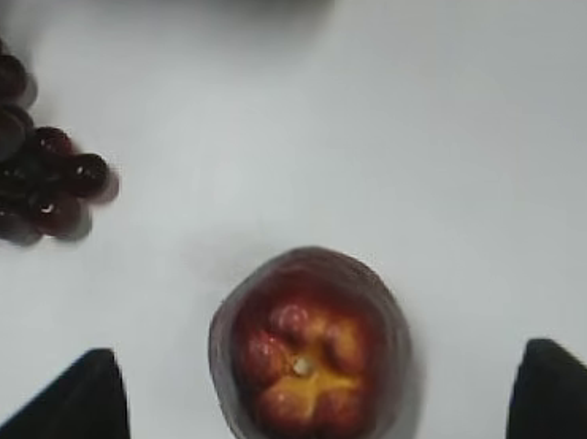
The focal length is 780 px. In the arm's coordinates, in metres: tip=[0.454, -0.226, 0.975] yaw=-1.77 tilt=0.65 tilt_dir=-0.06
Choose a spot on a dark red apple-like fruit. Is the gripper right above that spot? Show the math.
Dark red apple-like fruit: at (310, 351)
Spot straight below the gripper: (352, 415)
Error right in the image: about -0.012 m
Error up in the image: about 0.018 m
Image right, in the arm's axes = (cos(yaw), sin(yaw)) = (cos(-1.77), sin(-1.77)) = (-0.198, -0.980)
Image up, in the arm's axes = (-sin(yaw), cos(yaw)) = (0.980, -0.198)
Move = error right * image right + error up * image up = -0.012 * (-0.198, -0.980) + 0.018 * (0.980, -0.198) = (0.020, 0.008) m
Target = tip + move = (0.454, -0.226) + (0.020, 0.008) = (0.474, -0.218) m
Distance to move = sqrt(0.020^2 + 0.008^2) = 0.022 m
Lined up (within 0.02 m)? 0.022 >= 0.02, so no
